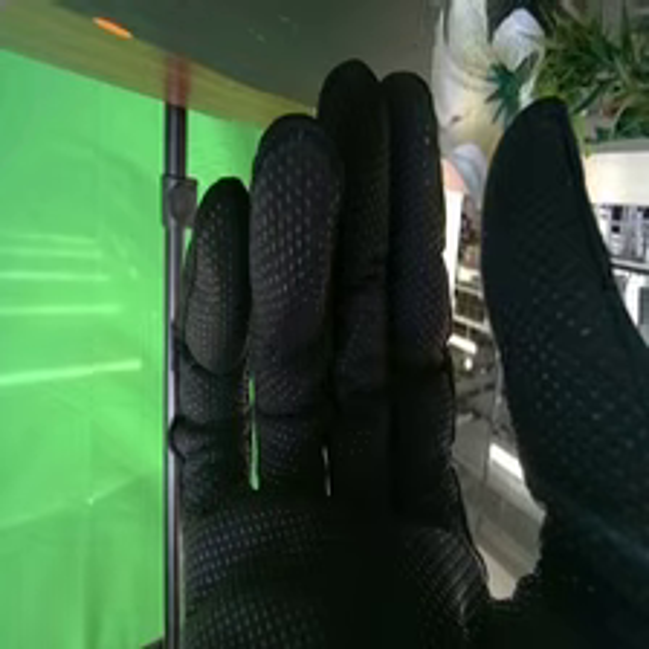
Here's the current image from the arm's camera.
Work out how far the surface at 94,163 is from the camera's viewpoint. 89.5 cm.
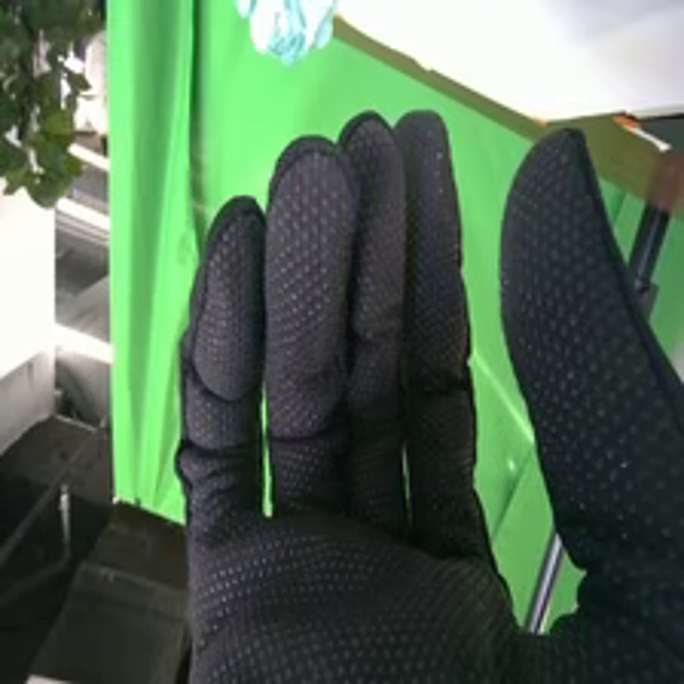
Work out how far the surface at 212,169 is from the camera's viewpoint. 110.8 cm.
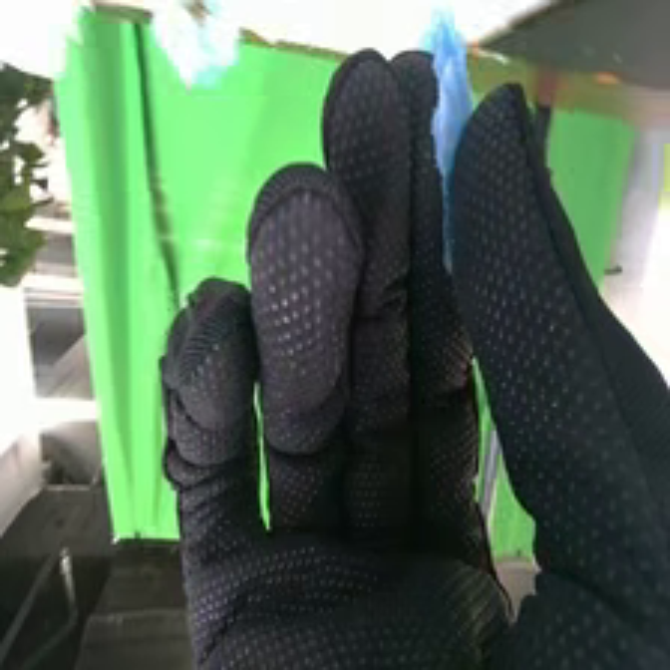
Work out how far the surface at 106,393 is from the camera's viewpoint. 120.6 cm.
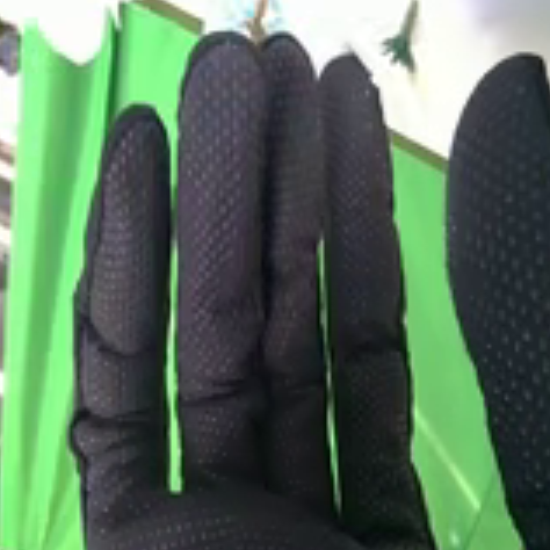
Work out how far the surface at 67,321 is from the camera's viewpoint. 117.2 cm.
